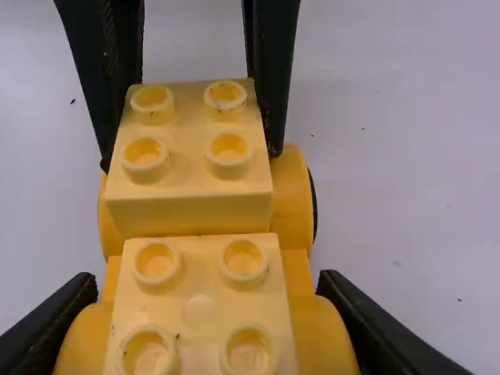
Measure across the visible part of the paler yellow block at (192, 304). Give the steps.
Physical size ≈ 3.2 cm
Opposite edges: (114, 304), (288, 304)
Apparent size = 288 - 114 = 174 px
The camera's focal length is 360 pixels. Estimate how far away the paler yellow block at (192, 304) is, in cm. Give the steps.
Depth = focal length * physical size / apparent size = 360 * 3.2 / 174 = 6.6 cm
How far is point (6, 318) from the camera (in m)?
0.10
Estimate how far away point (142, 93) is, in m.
0.09
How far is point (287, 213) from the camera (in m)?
0.09
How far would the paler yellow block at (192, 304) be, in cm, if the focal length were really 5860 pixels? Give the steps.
Depth = focal length * physical size / apparent size = 5860 * 3.2 / 174 = 107.8 cm
